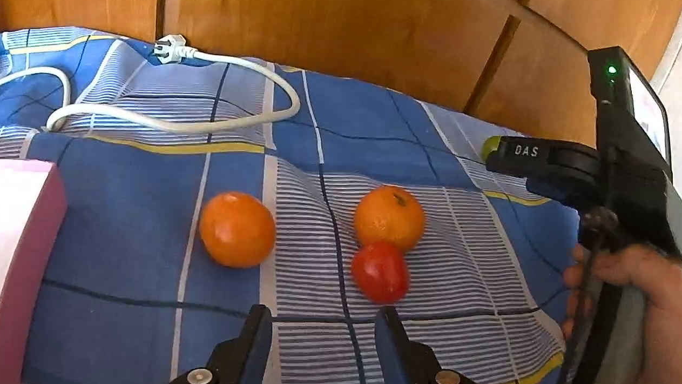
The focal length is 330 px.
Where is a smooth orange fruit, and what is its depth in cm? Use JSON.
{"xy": [236, 226], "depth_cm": 14.2}
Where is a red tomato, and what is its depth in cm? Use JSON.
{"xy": [379, 270], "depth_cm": 15.4}
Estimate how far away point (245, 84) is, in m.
0.254
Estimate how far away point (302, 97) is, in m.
0.275
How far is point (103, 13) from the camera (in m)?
0.243
